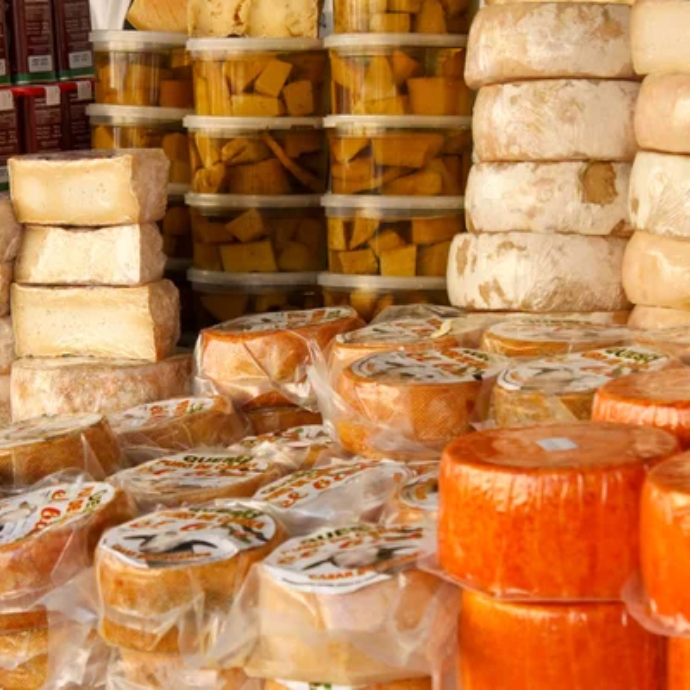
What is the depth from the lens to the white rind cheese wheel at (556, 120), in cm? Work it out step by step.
Edge pixels: (472, 121), (632, 120)
True size parallel to the image plane ≈ 27.2 cm
Apparent size = √((632 − 472)² + (121 − 120)²) = 160 px
Focal length ≈ 1510 px
Distance from the camera = focal length × true size / apparent size = 1510 × 27.2 / 160 = 256.7 cm
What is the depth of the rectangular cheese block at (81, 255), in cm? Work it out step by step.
Edge pixels: (17, 255), (166, 255)
True size parallel to the image plane ≈ 28.1 cm
Apparent size = 166 − 17 = 149 px
Distance from the camera = focal length × true size / apparent size = 1510 × 28.1 / 149 = 284.8 cm
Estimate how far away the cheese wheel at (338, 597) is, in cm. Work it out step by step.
Edge pixels: (256, 606), (459, 608)
True size parallel to the image plane ≈ 21.1 cm
Apparent size = √((459 − 256)² + (608 − 606)²) = 203 px
Distance from the camera = focal length × true size / apparent size = 1510 × 21.1 / 203 = 157.0 cm
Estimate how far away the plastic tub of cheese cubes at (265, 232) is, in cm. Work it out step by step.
Edge pixels: (191, 232), (325, 234)
True size parallel to the image plane ≈ 28.7 cm
Apparent size = √((325 − 191)² + (234 − 232)²) = 134 px
Distance from the camera = focal length × true size / apparent size = 1510 × 28.7 / 134 = 323.4 cm
